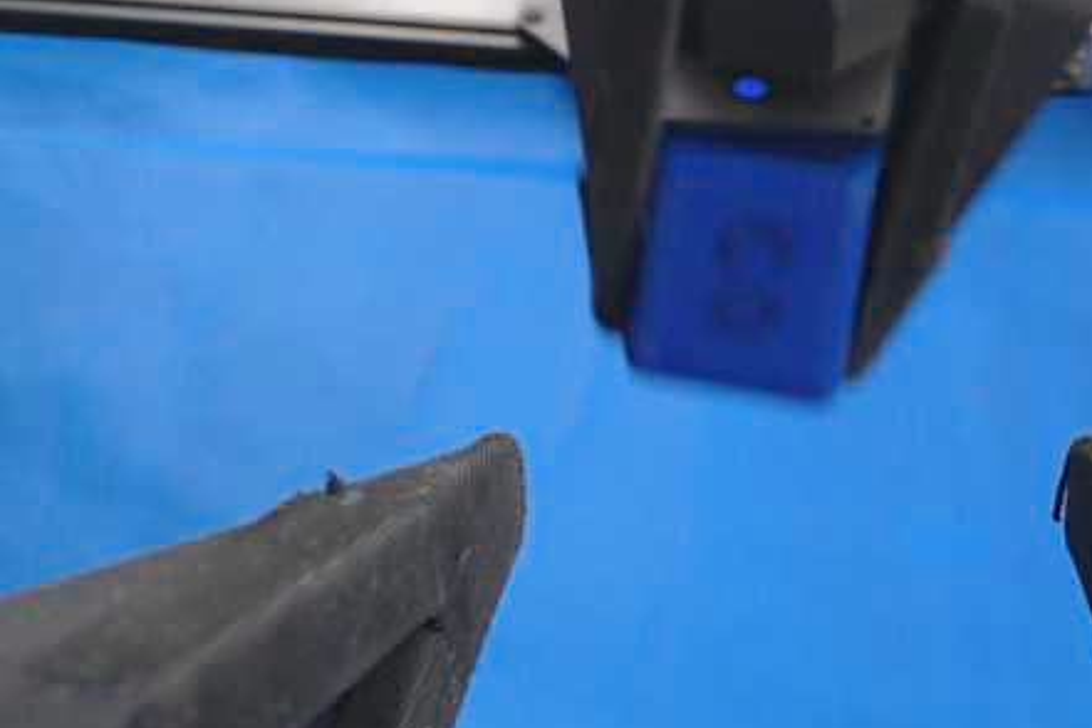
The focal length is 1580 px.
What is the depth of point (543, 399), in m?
0.523
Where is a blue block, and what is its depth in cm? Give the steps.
Location: (756, 238)
Endpoints: (731, 381), (773, 140)
Apparent span = √((773 − 731)² + (381 − 140)²) = 245 px
True span ≈ 3.3 cm
Distance from the camera = focal length × true span ÷ apparent span = 1580 × 3.3 ÷ 245 = 21.3 cm
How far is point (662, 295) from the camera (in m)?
0.212
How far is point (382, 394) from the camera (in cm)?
52.0
